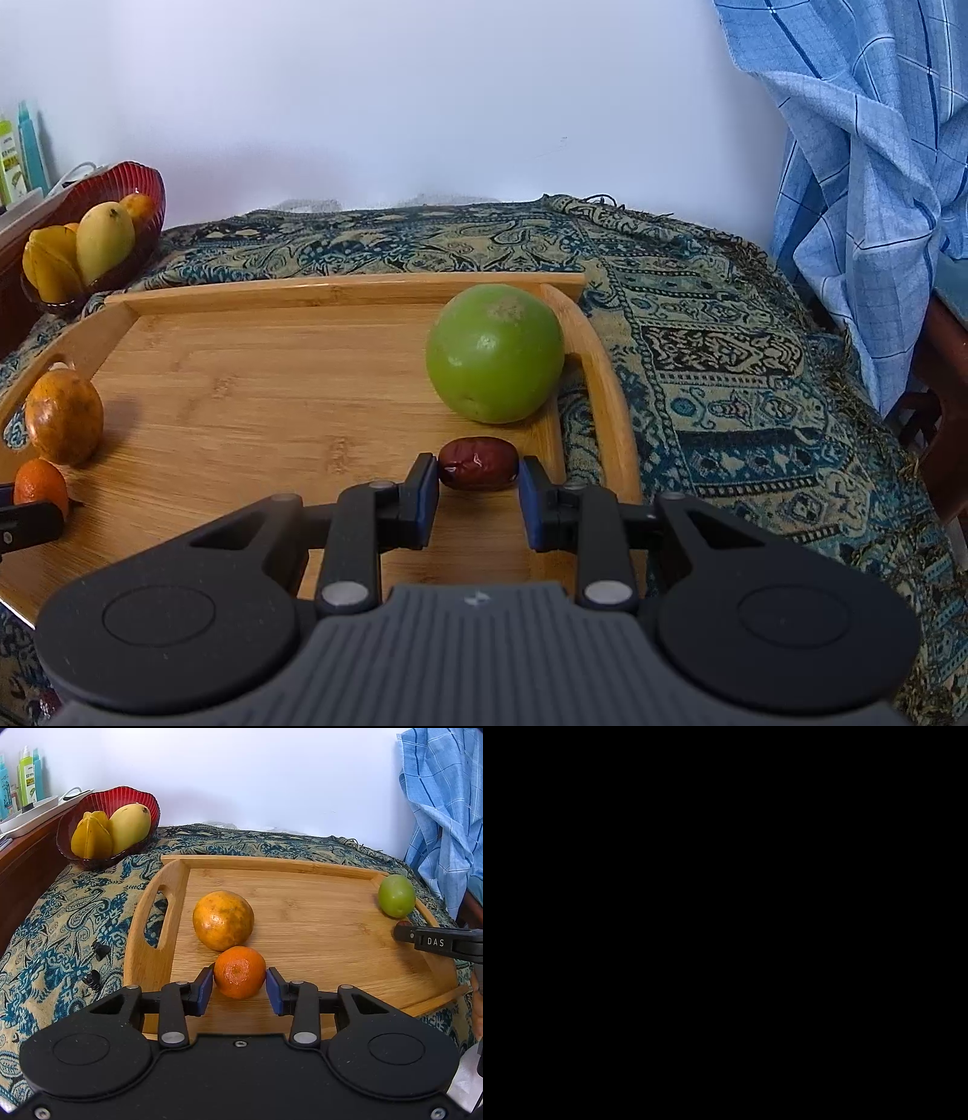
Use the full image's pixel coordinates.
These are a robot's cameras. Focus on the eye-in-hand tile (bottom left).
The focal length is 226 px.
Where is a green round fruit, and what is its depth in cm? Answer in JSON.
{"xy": [396, 895], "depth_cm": 24.0}
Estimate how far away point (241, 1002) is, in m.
0.169
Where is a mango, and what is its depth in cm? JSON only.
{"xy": [130, 826], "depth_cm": 31.4}
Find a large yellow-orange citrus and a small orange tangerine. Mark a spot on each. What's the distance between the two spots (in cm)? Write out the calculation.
Large yellow-orange citrus: pixel (222, 919), depth: about 17.6 cm
Small orange tangerine: pixel (240, 972), depth: about 15.6 cm
Gap in the image plane: about 4.0 cm
Depth gap = 17.6 - 15.6 = 2.0 cm
Distance = sqrt(gap in the image plane^2 + depth gap^2) = sqrt(4.0^2 + 2.0^2) = 4.5 cm
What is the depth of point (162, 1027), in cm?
6.5
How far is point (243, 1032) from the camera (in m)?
0.151
